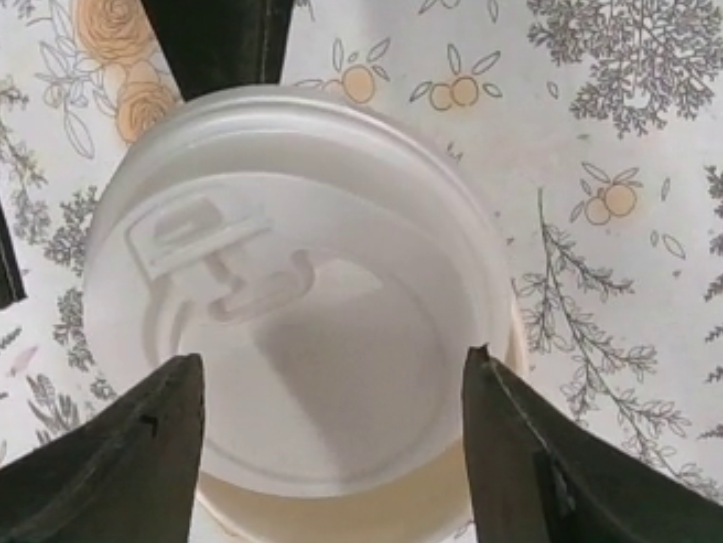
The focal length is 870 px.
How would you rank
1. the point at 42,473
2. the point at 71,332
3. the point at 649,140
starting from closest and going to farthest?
the point at 42,473
the point at 649,140
the point at 71,332

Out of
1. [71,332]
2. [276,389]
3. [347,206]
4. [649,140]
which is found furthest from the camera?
[71,332]

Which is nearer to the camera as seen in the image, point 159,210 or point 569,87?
point 159,210

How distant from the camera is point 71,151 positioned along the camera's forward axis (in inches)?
13.03

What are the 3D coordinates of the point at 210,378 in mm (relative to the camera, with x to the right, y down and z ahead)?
(-30, 21, 170)

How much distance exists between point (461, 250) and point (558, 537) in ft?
0.242

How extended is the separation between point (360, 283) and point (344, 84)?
0.516 ft

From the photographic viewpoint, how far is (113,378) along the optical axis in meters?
0.173

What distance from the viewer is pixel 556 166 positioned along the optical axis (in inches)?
11.06

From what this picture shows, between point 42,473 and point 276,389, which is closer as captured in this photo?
point 42,473

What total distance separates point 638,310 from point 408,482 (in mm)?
123

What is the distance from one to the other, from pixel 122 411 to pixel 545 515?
0.056 metres

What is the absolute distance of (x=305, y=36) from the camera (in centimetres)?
30.1

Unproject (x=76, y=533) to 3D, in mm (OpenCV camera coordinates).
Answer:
(-26, 24, 79)

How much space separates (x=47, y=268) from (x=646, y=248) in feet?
0.732

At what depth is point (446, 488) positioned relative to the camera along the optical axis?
18.5cm

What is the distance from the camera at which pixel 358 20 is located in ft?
0.970

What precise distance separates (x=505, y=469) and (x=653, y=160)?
185 mm

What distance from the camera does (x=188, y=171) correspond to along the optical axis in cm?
15.1

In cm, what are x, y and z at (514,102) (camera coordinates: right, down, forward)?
(5.0, -5.5, 28.3)

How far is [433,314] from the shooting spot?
0.158m

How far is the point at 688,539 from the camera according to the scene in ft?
0.245

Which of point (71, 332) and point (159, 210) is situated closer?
point (159, 210)
